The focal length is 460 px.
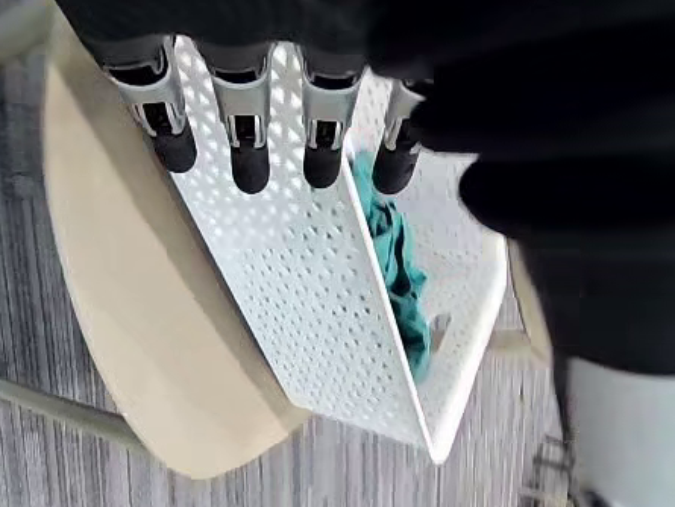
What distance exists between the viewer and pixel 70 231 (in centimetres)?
24.6

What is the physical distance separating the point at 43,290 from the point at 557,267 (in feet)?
2.26

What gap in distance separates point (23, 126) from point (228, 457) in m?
0.53

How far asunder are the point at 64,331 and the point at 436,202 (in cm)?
54.3

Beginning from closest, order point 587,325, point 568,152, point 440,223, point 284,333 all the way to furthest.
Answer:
point 568,152
point 587,325
point 284,333
point 440,223

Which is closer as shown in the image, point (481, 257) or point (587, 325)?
point (587, 325)

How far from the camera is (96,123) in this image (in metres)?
0.26

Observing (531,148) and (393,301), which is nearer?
(531,148)

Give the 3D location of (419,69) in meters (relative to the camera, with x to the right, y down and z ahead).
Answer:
(0.012, -0.027, 0.070)

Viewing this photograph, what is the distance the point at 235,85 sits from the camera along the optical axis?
4.56 inches

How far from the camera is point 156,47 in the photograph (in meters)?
0.10

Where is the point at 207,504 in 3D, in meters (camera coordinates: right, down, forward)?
(-0.256, 0.493, 0.848)

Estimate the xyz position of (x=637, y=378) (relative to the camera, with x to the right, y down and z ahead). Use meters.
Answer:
(0.056, 0.024, 0.089)

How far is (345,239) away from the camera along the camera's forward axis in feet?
0.80

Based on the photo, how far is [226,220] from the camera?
0.28 m

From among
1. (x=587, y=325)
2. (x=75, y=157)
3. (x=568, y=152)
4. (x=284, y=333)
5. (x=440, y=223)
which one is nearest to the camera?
(x=568, y=152)

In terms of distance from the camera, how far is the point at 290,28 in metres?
0.08

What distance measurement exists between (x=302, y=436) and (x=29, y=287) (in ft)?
2.39

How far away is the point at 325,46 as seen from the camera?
8.2cm

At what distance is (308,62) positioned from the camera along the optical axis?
10.9 cm

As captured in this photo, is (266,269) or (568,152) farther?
(266,269)

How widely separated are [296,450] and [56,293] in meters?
0.68

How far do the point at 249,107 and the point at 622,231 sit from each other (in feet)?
0.31
